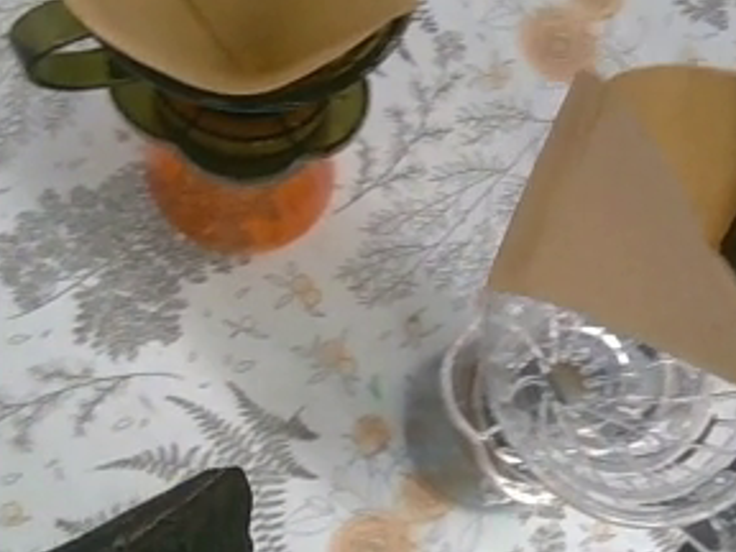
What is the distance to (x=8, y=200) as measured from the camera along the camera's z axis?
1.619 ft

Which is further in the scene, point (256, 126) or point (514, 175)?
point (514, 175)

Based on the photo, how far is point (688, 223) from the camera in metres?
0.187

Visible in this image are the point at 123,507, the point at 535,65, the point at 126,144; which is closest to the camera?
the point at 123,507

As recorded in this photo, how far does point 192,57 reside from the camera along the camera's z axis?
0.348 m

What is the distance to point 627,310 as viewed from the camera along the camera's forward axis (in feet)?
0.690

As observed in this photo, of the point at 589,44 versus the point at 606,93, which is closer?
the point at 606,93

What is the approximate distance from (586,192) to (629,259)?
16 mm

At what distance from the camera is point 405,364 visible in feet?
1.630

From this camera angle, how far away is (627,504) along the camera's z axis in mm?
296

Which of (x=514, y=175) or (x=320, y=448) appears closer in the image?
(x=320, y=448)

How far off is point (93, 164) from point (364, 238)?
131 mm

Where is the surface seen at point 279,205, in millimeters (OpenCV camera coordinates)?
(-37, -30, 457)

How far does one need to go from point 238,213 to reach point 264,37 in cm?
10.7

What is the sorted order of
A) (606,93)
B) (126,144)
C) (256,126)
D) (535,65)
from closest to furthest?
1. (606,93)
2. (256,126)
3. (126,144)
4. (535,65)

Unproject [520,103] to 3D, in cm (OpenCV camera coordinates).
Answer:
(8.2, -9.3, 53.9)

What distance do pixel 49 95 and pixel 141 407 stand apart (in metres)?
0.155

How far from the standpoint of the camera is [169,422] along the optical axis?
0.477 meters

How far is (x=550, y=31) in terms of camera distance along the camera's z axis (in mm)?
552

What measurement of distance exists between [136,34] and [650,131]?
171 mm

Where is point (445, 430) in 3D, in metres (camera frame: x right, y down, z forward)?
(0.039, 0.077, 0.491)

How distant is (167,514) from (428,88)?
1.429ft

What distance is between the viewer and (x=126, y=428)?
47.4 centimetres
